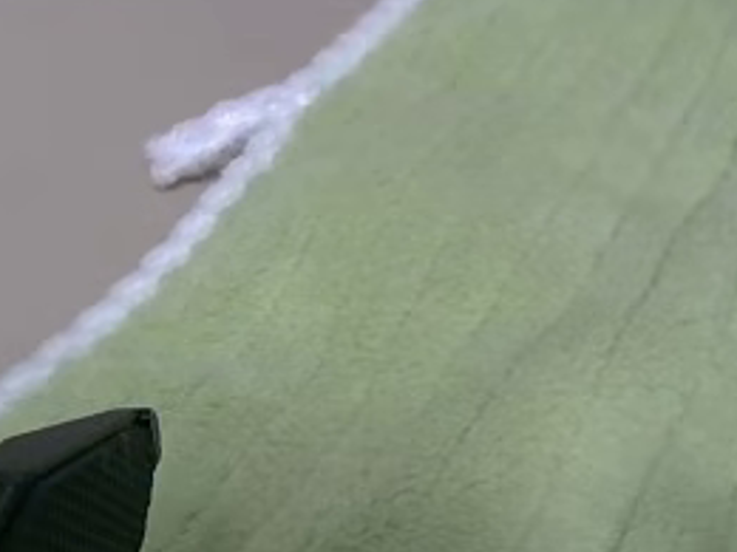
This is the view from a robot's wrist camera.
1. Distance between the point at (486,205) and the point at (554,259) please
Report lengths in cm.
2.1 centimeters.
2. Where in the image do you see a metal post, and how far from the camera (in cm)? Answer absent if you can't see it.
absent
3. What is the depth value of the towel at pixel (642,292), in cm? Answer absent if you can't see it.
21.1 centimeters.
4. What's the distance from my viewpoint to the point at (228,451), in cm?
18.3 centimeters.
